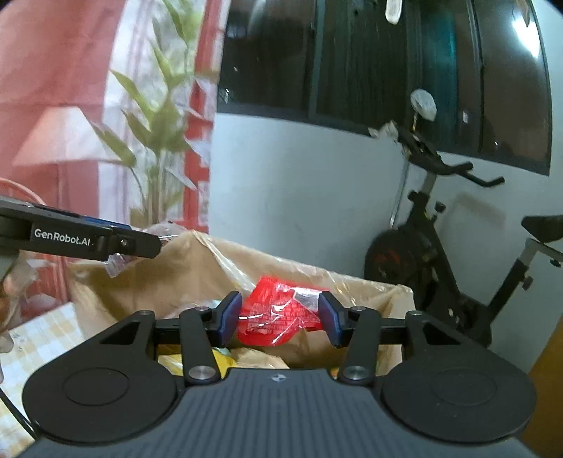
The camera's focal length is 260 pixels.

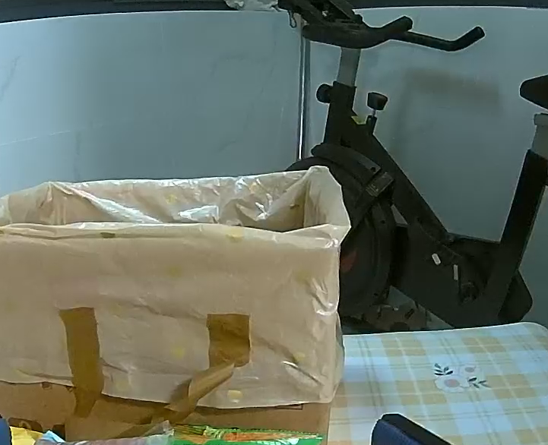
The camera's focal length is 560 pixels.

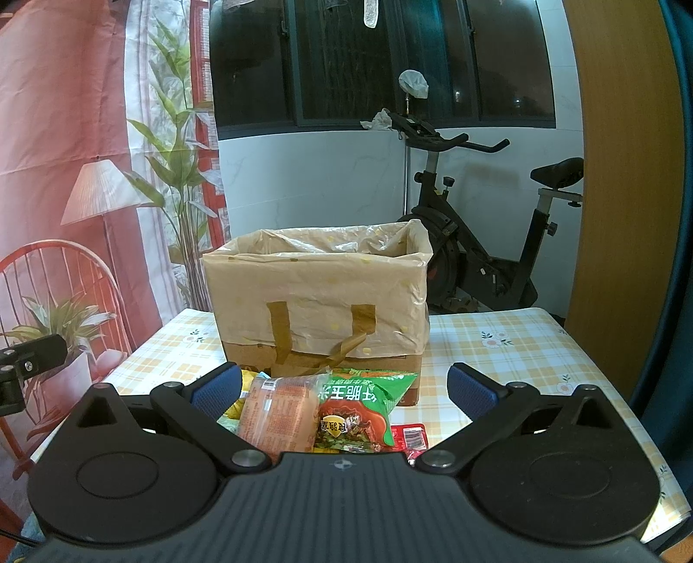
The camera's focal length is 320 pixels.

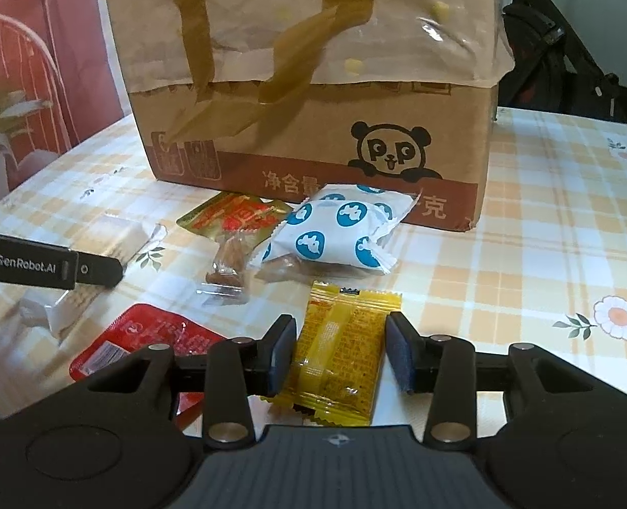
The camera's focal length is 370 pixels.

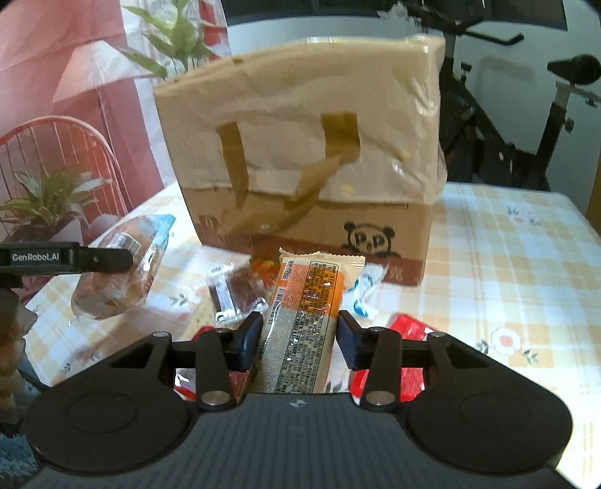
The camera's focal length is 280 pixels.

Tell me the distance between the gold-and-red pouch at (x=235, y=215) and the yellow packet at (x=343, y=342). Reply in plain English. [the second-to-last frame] Close to 0.15 m.
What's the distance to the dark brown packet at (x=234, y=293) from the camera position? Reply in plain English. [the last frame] 0.25 m, roughly.
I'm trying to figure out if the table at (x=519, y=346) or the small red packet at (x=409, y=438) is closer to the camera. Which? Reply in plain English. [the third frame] The small red packet, I think.
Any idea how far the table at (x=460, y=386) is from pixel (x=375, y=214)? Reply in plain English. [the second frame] Around 0.96 m.
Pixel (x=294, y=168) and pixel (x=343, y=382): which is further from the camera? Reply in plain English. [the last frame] I'd go with pixel (x=294, y=168).
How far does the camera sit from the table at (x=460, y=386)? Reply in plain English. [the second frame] I'd say 0.56 m.
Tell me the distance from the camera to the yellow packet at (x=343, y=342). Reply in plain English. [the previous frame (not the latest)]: Looks like 0.14 m.
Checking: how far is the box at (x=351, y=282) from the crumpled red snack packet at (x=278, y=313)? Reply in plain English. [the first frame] 0.15 m
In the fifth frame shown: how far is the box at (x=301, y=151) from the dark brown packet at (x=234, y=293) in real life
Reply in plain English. Roughly 0.14 m in a straight line.
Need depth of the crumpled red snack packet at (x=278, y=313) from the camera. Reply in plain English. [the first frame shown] I'd say 0.14 m.
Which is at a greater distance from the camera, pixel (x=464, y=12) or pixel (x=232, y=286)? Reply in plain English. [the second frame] It's pixel (x=464, y=12).
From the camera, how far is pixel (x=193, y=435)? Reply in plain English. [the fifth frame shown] Somewhere near 0.04 m.
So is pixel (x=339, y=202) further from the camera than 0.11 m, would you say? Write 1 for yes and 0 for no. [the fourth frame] 1
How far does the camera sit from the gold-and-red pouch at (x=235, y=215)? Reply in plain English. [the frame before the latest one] Its depth is about 0.26 m.
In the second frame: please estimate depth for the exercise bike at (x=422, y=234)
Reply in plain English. Maybe 1.37 m.
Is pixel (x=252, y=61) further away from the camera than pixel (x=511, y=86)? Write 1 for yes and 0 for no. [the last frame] 0
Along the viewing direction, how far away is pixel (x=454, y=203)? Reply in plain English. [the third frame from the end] Pixel (x=454, y=203) sits about 1.64 m away.
